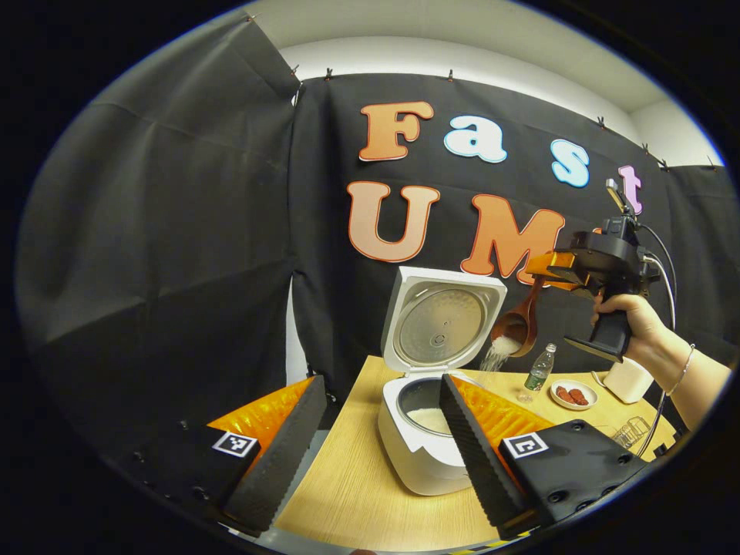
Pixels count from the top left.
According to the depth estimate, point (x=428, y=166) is 0.750 m from the camera.
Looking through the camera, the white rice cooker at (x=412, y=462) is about 0.246 m away.
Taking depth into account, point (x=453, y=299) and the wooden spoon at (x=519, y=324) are 0.137 m apart.
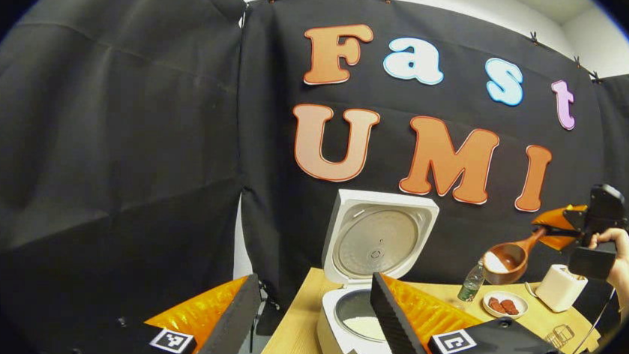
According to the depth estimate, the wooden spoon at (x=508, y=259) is 0.245 m from the camera.
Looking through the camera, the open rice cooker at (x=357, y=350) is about 0.248 m away.
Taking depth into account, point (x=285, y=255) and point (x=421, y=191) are 0.688 m apart.
